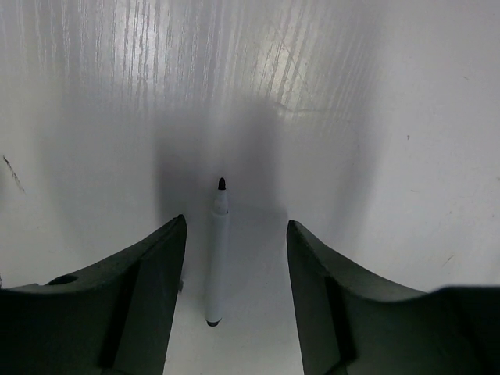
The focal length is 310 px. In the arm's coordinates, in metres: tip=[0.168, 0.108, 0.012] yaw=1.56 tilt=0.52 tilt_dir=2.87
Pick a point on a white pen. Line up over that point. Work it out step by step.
White pen: at (219, 215)
Where the gripper would land: (235, 219)
Error right in the image ≈ -0.008 m
Error up in the image ≈ 0.003 m
Image right, in the arm's axes = (cos(yaw), sin(yaw)) = (cos(1.56), sin(1.56)) = (0.011, 1.000)
Image up, in the arm's axes = (-sin(yaw), cos(yaw)) = (-1.000, 0.011)
Move = error right * image right + error up * image up = -0.008 * (0.011, 1.000) + 0.003 * (-1.000, 0.011) = (-0.003, -0.008) m
Goal = tip + move = (0.168, 0.108) + (-0.003, -0.008) = (0.165, 0.100) m
Distance to move = sqrt((-0.003)^2 + (-0.008)^2) = 0.009 m
Lined up before moving (within 0.02 m)? 0.009 < 0.02, so yes
